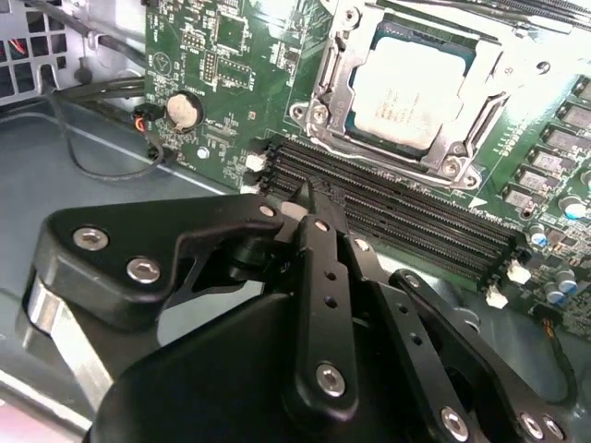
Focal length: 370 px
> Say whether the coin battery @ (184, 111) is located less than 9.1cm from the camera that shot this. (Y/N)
N
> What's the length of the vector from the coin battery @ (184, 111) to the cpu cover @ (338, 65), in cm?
~9.4cm
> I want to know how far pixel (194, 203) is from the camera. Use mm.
~96mm
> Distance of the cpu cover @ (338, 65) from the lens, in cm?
~16.9cm
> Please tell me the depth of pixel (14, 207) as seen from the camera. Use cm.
~18.3cm
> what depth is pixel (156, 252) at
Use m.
~0.075m
